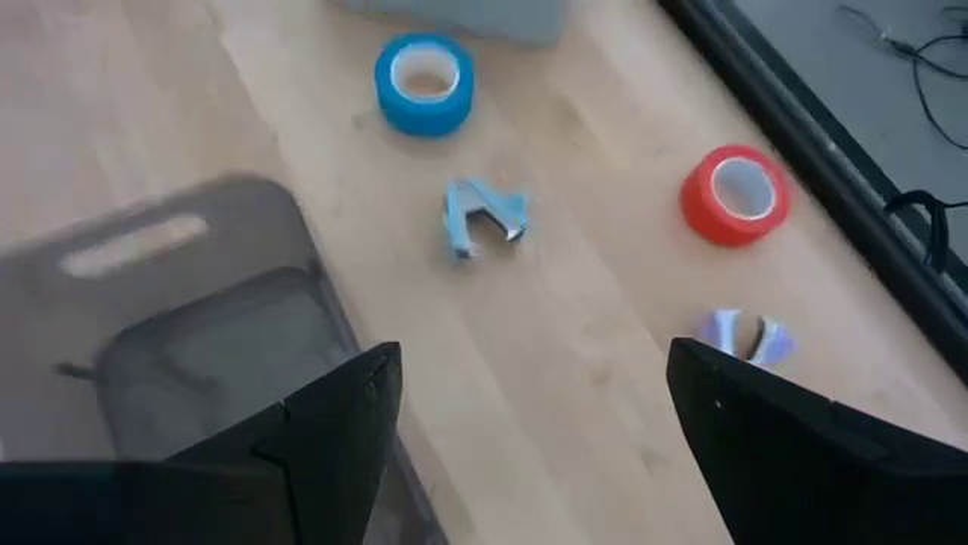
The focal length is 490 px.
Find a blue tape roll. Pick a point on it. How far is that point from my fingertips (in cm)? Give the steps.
Where the fingertips would meet: pixel (533, 360), depth ≈ 10.9 cm
Blue tape roll: pixel (428, 114), depth ≈ 29.9 cm
Ahead = object depth - fingertip depth = 29.9 - 10.9 = 19.0 cm
Right of the fingertips ≈ -4.6 cm
Down from the fingertips ≈ -11.8 cm
Straight-line distance = sqrt(ahead^2 + right^2 + down^2) = sqrt(19.0^2 + (-4.6)^2 + (-11.8)^2) = 22.8 cm
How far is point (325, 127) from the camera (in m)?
0.312
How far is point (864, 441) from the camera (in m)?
0.062
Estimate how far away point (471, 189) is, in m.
0.292
